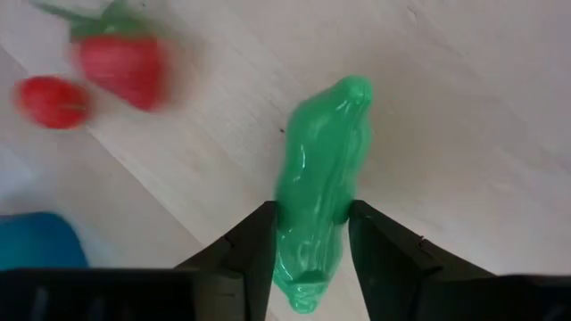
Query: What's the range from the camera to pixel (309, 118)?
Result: Estimated at 8.6 centimetres.
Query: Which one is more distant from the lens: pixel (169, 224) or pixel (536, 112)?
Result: Pixel (169, 224), by depth.
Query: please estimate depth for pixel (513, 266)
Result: Pixel (513, 266) sits about 11.0 centimetres away.
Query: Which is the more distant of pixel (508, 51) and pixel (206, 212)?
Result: Pixel (206, 212) is the farther one.
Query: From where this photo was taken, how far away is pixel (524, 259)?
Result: I'd estimate 10.8 centimetres.
